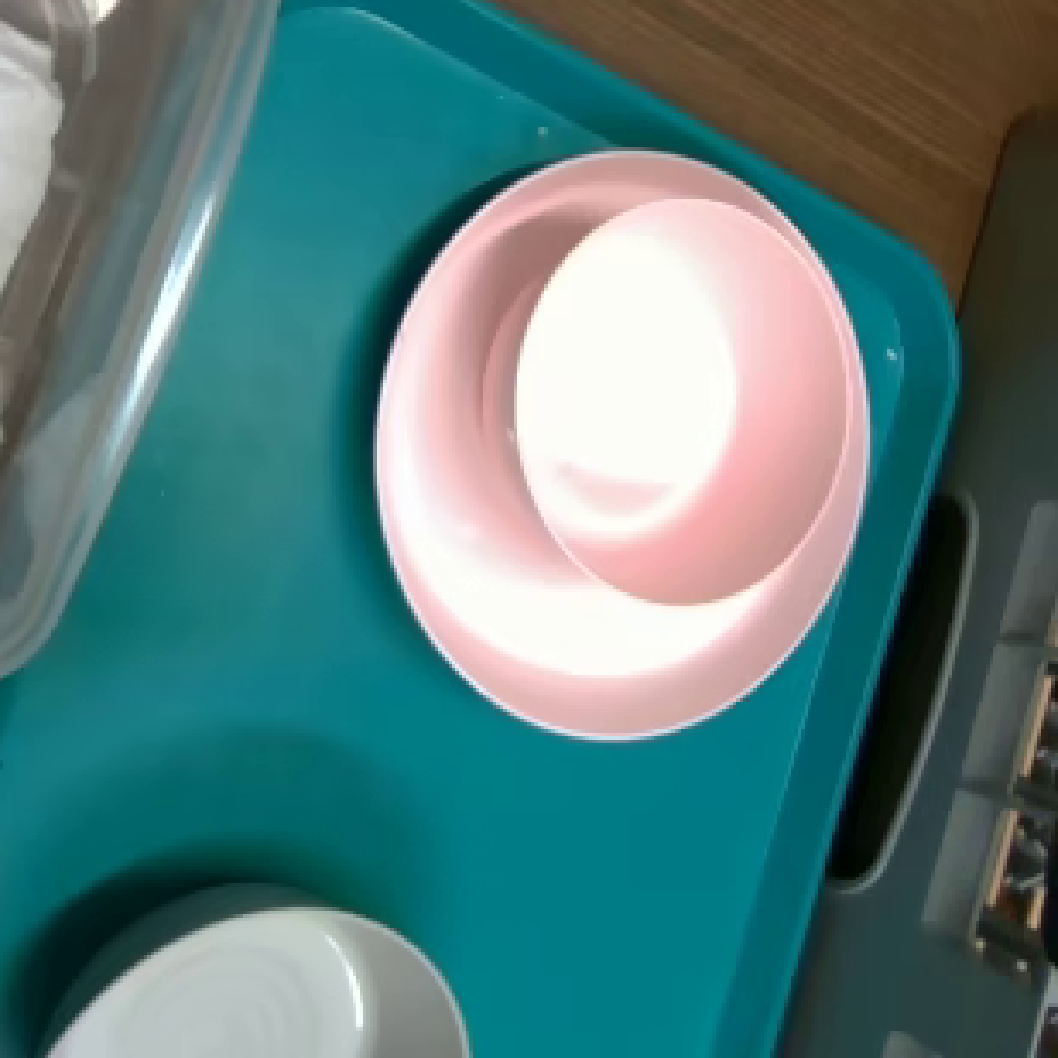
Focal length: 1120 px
**Question:** To tow the teal serving tray near [237, 734] toward the nearer side edge of the picture, do you pull it right?
**Answer:** no

**Question:** Pulling the pink bowl near [689, 361] to centre it in the picture: is the trailing edge its left or right side?
**Answer:** right

